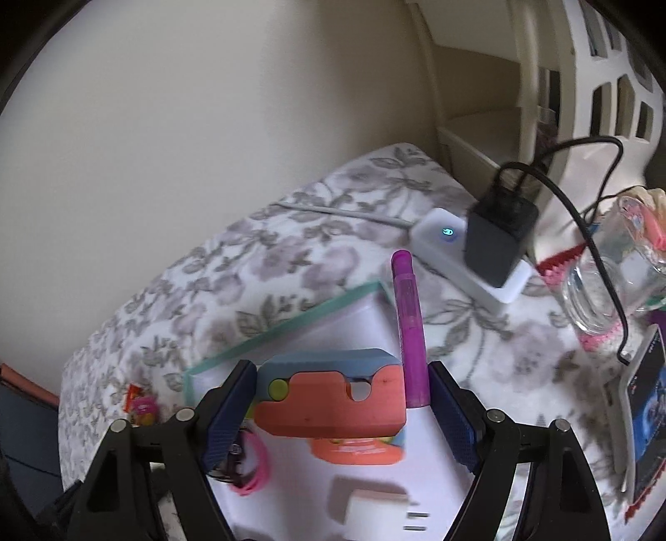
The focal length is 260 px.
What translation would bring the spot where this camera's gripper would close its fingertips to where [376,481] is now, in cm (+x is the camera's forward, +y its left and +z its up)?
(2.7, -2.9, -10.7)

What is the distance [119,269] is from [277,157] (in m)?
0.397

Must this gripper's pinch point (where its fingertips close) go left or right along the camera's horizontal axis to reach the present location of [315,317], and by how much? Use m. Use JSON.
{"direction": "left", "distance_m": 0.021}

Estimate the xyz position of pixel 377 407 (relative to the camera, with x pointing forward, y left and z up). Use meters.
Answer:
(0.096, -0.016, -0.046)

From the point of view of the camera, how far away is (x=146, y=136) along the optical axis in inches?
9.84

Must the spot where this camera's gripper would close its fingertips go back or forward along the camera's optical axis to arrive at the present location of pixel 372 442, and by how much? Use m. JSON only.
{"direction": "forward", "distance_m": 0.027}

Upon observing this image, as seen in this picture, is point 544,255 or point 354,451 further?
point 544,255

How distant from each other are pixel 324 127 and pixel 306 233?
183 millimetres

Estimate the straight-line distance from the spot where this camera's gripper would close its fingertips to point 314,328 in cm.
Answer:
11.1

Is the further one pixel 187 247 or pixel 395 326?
pixel 187 247

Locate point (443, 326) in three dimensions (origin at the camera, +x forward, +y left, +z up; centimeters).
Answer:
(20.5, -9.0, -2.8)

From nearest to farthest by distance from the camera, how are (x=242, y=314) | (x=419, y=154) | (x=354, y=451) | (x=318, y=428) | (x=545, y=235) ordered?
(x=318, y=428) → (x=354, y=451) → (x=545, y=235) → (x=242, y=314) → (x=419, y=154)

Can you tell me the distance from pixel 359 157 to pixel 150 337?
44.2cm

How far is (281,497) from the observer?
16.8 cm

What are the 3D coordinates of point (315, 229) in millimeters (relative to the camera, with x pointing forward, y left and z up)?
(312, 28, 79)

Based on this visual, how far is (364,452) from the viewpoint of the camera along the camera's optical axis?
15.4 cm

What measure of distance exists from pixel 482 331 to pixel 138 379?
1.519 ft

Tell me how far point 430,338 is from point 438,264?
6.8 cm

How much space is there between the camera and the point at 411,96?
0.315 meters

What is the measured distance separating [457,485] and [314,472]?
0.376ft

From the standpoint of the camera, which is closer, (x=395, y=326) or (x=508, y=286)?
(x=508, y=286)

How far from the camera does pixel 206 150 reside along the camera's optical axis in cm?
30.7

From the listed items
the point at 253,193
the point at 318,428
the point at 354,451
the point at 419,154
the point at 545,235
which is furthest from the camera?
the point at 253,193

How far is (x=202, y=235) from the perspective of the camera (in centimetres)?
40.5

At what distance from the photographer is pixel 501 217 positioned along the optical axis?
5.08 inches

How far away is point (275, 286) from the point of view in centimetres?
28.8

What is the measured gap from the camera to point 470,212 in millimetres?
142
